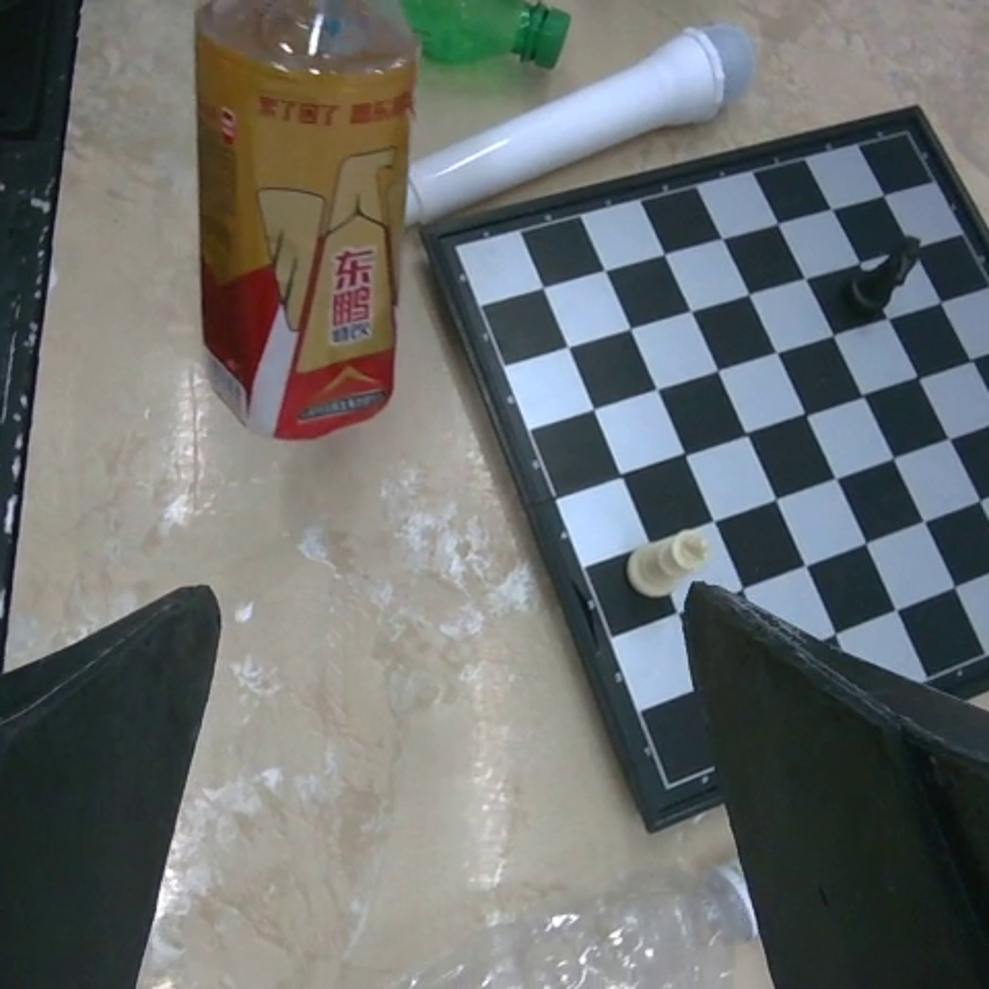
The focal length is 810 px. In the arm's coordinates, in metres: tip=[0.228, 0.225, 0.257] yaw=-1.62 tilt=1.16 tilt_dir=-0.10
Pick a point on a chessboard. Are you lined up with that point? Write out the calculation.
Chessboard: at (882, 472)
Going straight down, the gripper lands at: (395, 686)
Error right in the image ≈ 0.246 m
Error up in the image ≈ 0.107 m
Image right, in the arm's axes = (cos(yaw), sin(yaw)) = (cos(-1.62), sin(-1.62)) = (-0.049, -0.999)
Image up, in the arm's axes = (-sin(yaw), cos(yaw)) = (0.999, -0.049)
Move = error right × image right + error up × image up = 0.246 × (-0.049, -0.999) + 0.107 × (0.999, -0.049) = (0.095, -0.251) m
Target = tip + move = (0.228, 0.225) + (0.095, -0.251) = (0.323, -0.026) m
Distance to move = √(0.095² + (-0.251)²) = 0.268 m
Lined up (within 0.02 m)? 0.268 ≥ 0.02, so no
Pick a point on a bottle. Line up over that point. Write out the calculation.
Bottle: at (305, 81)
Going straight down, the gripper lands at: (395, 686)
Error right in the image ≈ -0.036 m
Error up in the image ≈ 0.147 m
Image right, in the arm's axes = (cos(yaw), sin(yaw)) = (cos(-1.62), sin(-1.62)) = (-0.049, -0.999)
Image up, in the arm's axes = (-sin(yaw), cos(yaw)) = (0.999, -0.049)
Move = error right × image right + error up × image up = -0.036 × (-0.049, -0.999) + 0.147 × (0.999, -0.049) = (0.149, 0.029) m
Target = tip + move = (0.228, 0.225) + (0.149, 0.029) = (0.377, 0.254) m
Distance to move = √(0.149² + 0.029²) = 0.152 m
Lined up to begin with (within 0.02 m)? 0.152 ≥ 0.02, so no
